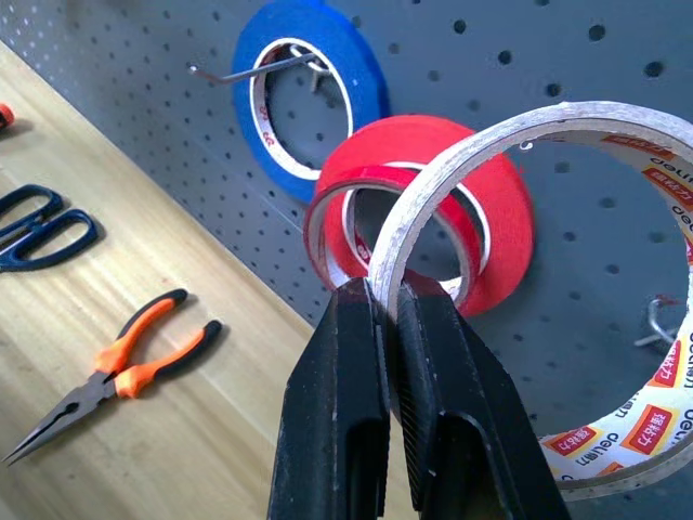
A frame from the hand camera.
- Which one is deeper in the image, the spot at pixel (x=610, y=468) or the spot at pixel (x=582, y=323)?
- The spot at pixel (x=582, y=323)
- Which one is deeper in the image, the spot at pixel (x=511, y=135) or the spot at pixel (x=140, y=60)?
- The spot at pixel (x=140, y=60)
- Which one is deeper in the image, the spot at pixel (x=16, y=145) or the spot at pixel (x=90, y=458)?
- The spot at pixel (x=16, y=145)
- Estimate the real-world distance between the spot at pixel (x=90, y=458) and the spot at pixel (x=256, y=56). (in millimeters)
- 283mm
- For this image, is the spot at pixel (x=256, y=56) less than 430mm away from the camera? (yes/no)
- Yes
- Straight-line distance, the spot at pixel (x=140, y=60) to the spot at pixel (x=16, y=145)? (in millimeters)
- 181mm
